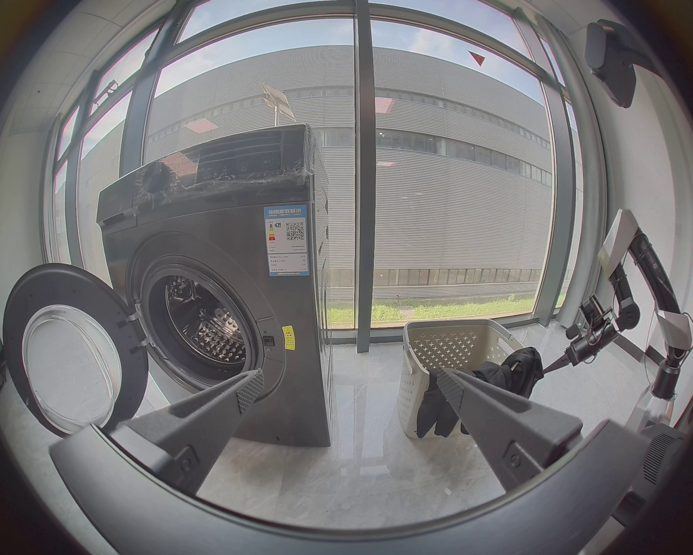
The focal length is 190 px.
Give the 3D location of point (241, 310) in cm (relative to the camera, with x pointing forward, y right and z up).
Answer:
(32.6, -19.9, -6.2)

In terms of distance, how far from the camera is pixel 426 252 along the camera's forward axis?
0.92 metres

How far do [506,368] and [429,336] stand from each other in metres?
0.27

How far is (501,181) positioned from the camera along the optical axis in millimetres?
803

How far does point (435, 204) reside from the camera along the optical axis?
2.779 ft

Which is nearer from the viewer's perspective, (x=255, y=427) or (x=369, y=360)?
(x=255, y=427)

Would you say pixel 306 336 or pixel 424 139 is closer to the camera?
pixel 306 336

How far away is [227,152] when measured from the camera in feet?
0.75

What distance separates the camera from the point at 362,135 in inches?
26.77

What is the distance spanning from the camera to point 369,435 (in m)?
0.55

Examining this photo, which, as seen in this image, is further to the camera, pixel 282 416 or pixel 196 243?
pixel 282 416

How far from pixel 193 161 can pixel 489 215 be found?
125.0cm

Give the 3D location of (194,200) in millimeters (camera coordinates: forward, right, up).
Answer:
(248, -254, 129)

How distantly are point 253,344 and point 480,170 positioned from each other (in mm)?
1239

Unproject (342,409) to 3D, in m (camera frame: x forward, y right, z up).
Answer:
(0.665, -0.015, -0.535)

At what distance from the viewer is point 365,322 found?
35.29 inches

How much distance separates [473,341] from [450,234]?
55.2cm

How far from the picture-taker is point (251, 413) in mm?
415

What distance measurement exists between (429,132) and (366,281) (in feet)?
2.61

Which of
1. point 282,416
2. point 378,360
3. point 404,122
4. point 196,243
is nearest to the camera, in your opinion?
point 196,243

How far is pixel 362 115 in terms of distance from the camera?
2.135 feet

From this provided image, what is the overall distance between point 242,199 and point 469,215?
1.04m

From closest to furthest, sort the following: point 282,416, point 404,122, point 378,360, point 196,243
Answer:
1. point 196,243
2. point 282,416
3. point 404,122
4. point 378,360
